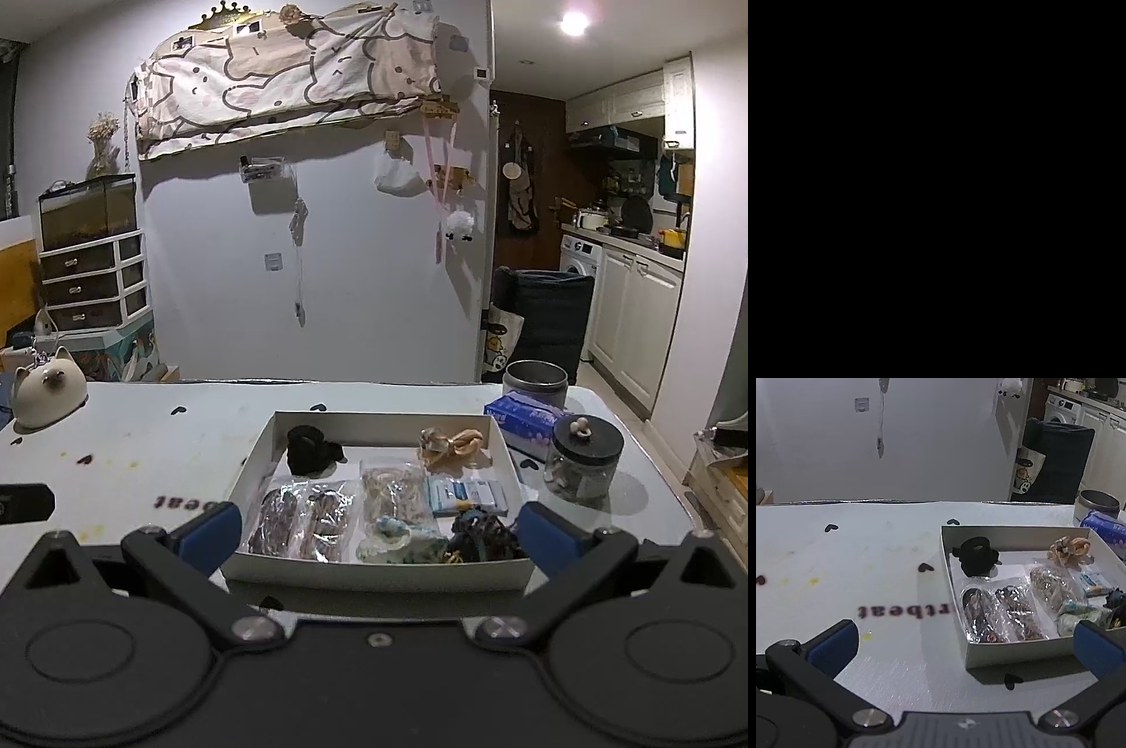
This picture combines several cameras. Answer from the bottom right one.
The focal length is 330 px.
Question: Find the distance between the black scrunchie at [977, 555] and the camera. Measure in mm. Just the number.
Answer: 559

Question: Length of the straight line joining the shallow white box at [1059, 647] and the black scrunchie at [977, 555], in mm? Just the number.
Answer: 220

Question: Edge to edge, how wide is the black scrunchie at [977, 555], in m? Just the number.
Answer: 0.064

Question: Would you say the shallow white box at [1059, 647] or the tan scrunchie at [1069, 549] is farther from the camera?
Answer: tan scrunchie

